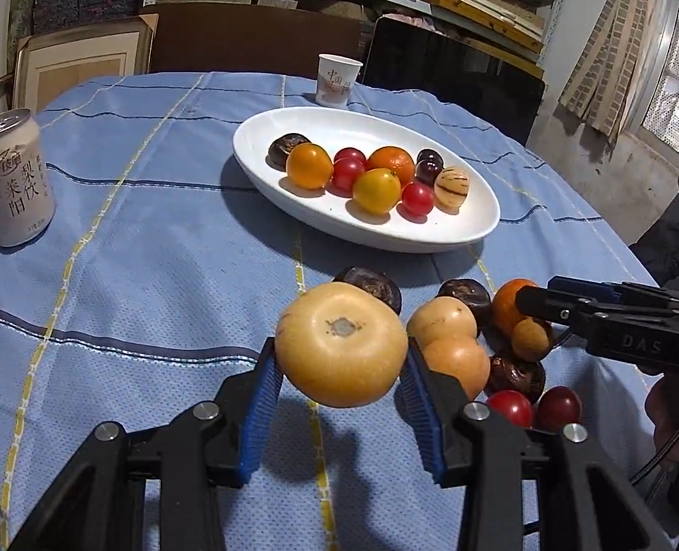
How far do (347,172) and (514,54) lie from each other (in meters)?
1.729

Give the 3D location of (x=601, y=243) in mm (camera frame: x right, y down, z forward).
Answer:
(386, -44, 389)

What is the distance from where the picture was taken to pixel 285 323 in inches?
4.19

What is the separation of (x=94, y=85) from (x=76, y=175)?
1.184 ft

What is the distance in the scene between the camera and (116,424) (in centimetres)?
6.5

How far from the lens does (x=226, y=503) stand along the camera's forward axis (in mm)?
111

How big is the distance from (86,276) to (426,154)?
33.9 cm

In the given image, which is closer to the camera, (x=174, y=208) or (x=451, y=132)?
(x=174, y=208)

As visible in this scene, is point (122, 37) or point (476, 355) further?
point (122, 37)

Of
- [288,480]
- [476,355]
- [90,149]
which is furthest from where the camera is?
[90,149]

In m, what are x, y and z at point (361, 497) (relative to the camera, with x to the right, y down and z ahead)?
(0.010, 0.098, 0.127)

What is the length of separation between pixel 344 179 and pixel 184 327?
175 millimetres

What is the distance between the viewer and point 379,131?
0.389 m

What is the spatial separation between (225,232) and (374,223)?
0.115 m

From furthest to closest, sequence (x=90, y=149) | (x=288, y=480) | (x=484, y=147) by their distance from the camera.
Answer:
(x=484, y=147) > (x=90, y=149) > (x=288, y=480)

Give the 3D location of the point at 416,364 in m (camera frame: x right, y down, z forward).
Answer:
(0.023, 0.027, 0.100)

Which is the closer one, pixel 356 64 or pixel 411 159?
pixel 411 159

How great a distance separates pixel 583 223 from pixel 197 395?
1.741ft

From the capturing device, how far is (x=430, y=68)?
120.0cm

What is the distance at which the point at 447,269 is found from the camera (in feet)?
0.855

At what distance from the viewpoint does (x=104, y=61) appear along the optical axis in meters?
0.845

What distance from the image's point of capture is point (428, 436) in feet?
0.242

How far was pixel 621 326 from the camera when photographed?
11.7 cm
